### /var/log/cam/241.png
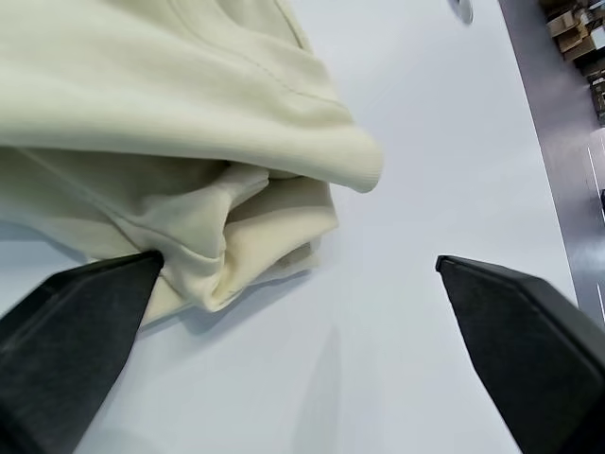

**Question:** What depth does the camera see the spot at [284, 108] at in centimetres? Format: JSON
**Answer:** {"value_cm": 9.2}

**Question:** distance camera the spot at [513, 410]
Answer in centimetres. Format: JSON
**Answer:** {"value_cm": 6.5}

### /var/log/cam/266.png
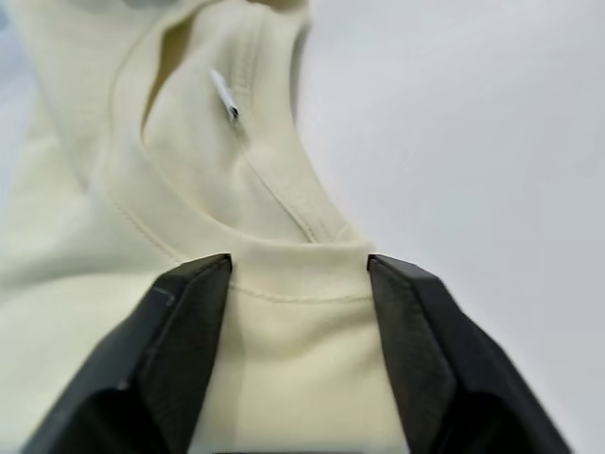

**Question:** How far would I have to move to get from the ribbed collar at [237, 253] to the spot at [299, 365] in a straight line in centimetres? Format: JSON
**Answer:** {"value_cm": 4.3}

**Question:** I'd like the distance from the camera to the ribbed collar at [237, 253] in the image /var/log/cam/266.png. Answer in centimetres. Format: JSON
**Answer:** {"value_cm": 10.2}

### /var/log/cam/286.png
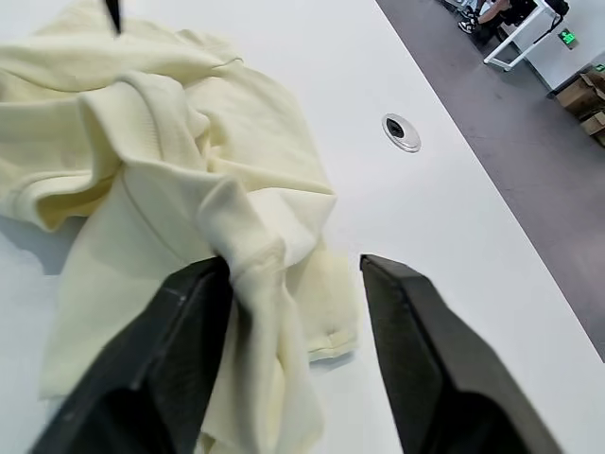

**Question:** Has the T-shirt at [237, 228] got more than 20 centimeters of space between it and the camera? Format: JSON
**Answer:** {"value": false}

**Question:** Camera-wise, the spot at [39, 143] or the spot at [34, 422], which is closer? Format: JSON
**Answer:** {"value": "spot at [34, 422]"}

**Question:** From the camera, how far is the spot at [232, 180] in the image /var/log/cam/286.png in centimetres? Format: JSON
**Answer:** {"value_cm": 8.4}

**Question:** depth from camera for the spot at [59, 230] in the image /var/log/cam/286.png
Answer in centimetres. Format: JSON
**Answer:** {"value_cm": 14.2}

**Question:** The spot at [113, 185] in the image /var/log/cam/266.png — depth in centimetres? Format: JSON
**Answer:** {"value_cm": 11.2}

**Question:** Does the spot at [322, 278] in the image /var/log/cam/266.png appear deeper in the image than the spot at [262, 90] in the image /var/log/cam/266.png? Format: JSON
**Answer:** {"value": false}

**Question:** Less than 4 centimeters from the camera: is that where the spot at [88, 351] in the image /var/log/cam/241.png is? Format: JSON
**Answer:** {"value": false}

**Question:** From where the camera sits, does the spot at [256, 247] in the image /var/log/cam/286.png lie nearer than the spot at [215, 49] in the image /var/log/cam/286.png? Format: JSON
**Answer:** {"value": true}

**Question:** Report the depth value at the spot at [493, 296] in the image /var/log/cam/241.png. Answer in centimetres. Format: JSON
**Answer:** {"value_cm": 7.0}

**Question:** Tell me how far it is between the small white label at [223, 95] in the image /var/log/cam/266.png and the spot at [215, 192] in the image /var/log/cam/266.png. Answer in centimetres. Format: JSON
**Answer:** {"value_cm": 4.3}

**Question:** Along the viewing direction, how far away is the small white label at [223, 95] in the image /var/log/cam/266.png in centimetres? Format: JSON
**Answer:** {"value_cm": 11.9}

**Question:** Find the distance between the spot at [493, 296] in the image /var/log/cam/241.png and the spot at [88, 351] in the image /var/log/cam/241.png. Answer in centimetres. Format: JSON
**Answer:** {"value_cm": 9.7}

